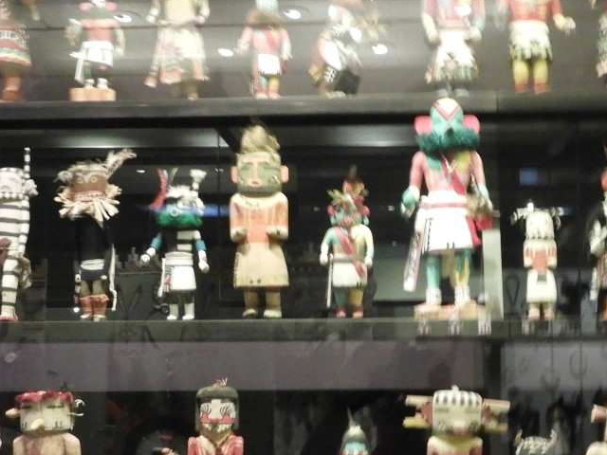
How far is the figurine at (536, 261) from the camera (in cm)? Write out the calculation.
Edge pixels: (534, 204), (530, 321)
Physical size ≈ 19.9 cm
Apparent size = √((534 − 530)² + (321 − 204)²) = 117 px
Focal length ≈ 950 px
Distance = focal length × physical size ÷ apparent size = 950 × 19.9 ÷ 117 = 161.6 cm
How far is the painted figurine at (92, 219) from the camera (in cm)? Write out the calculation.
Edge pixels: (110, 151), (90, 320)
Physical size ≈ 30.3 cm
Apparent size = √((110 − 90)² + (320 − 151)²) = 170 px
Distance = focal length × physical size ÷ apparent size = 950 × 30.3 ÷ 170 = 169.3 cm
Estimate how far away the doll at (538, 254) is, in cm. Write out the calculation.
Edge pixels: (532, 201), (528, 320)
Physical size ≈ 20.2 cm
Apparent size = √((532 − 528)² + (320 − 201)²) = 119 px
Distance = focal length × physical size ÷ apparent size = 950 × 20.2 ÷ 119 = 161.3 cm
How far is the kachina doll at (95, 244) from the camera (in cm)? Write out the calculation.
Edge pixels: (111, 151), (90, 320)
Physical size ≈ 30.2 cm
Apparent size = √((111 − 90)² + (320 − 151)²) = 170 px
Distance = focal length × physical size ÷ apparent size = 950 × 30.2 ÷ 170 = 168.8 cm
